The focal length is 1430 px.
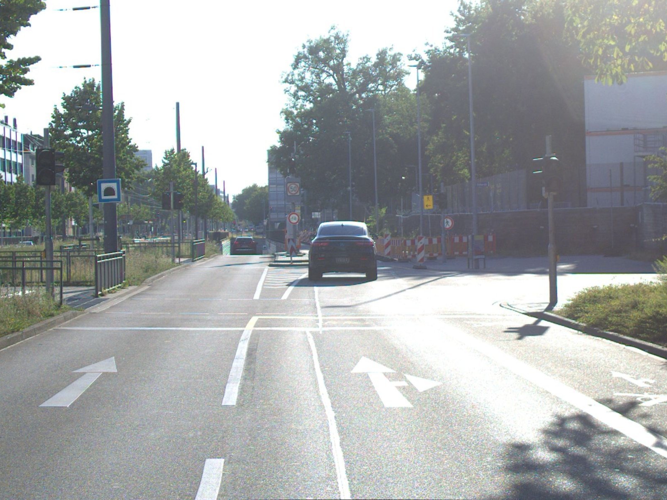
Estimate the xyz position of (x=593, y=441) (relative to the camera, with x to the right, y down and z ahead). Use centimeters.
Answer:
(191, 141, 1050)

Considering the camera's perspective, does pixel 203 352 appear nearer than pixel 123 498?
No

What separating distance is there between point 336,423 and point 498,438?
1.49 meters

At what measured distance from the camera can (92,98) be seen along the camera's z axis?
152ft

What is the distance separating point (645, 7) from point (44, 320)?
1057 centimetres

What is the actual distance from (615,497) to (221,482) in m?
2.34

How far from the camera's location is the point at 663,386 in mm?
14174

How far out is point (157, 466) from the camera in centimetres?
921

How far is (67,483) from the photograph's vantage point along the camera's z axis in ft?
28.5

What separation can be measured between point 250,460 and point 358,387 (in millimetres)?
4730

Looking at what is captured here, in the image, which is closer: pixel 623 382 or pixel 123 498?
pixel 123 498

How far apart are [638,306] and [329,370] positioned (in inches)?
265

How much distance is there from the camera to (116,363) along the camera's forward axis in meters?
16.4

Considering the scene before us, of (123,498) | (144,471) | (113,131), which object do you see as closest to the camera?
(123,498)

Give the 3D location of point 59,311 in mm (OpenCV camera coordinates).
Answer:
(-4571, 1026, 23938)

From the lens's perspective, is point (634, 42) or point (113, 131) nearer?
point (634, 42)

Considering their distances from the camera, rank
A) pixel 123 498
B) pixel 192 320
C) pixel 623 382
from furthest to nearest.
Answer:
pixel 192 320, pixel 623 382, pixel 123 498

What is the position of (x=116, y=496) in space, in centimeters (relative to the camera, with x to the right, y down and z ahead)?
(-125, 140, 823)

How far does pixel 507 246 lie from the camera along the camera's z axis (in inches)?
2595

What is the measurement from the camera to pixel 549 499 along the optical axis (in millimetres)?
8186

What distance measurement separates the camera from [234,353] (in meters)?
17.9

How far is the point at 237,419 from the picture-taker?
11628 mm

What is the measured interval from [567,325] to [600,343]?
4.11 meters
